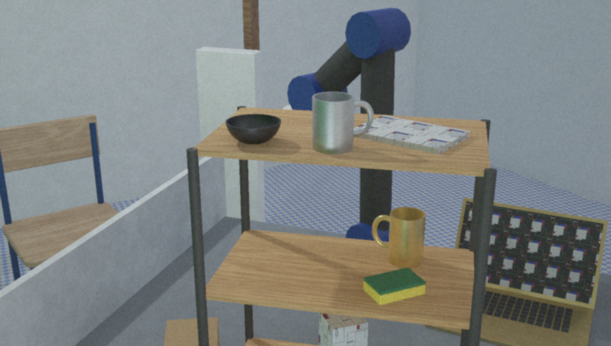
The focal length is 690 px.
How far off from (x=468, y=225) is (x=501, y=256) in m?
0.12

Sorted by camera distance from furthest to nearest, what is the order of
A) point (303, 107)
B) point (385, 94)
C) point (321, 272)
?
1. point (303, 107)
2. point (385, 94)
3. point (321, 272)

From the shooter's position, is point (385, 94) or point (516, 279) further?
point (516, 279)

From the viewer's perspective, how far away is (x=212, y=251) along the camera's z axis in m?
1.99

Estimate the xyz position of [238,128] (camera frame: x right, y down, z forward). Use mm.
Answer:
(-109, -72, 1121)

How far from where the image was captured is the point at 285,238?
143.2 cm

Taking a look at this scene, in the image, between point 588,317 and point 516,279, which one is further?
point 516,279

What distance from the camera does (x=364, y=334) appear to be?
1255 mm

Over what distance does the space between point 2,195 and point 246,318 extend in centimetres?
162.1

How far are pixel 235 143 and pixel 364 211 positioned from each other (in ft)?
1.95

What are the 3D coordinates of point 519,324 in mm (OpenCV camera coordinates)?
(499, 352, 1613)

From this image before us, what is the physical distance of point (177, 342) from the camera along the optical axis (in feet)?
4.60

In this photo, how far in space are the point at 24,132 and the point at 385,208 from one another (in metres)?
1.70

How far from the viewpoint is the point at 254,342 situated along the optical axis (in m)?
1.55

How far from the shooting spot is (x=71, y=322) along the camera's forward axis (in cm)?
153.3

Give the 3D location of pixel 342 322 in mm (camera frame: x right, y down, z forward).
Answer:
(67, 269, 1249)

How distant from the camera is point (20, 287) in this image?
1.36 metres

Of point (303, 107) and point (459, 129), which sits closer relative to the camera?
point (459, 129)

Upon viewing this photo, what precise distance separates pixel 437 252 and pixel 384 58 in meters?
0.45

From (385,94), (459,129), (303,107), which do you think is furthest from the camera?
(303,107)

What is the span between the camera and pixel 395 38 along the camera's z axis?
152.8cm

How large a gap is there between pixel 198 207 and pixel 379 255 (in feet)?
1.29

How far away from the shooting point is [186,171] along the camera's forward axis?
6.470 feet
